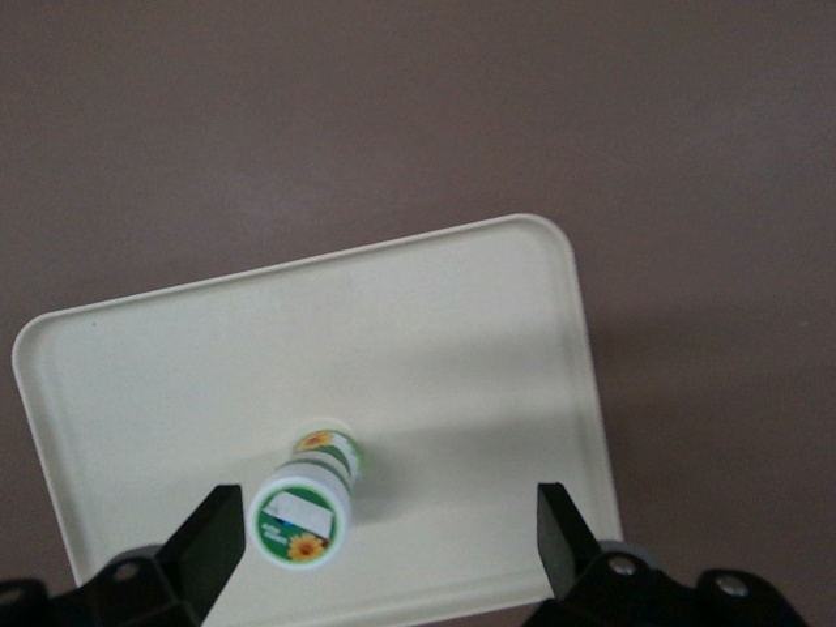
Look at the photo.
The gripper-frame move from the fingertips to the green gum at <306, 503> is 50 mm to the left, 53 mm down and 89 mm forward.
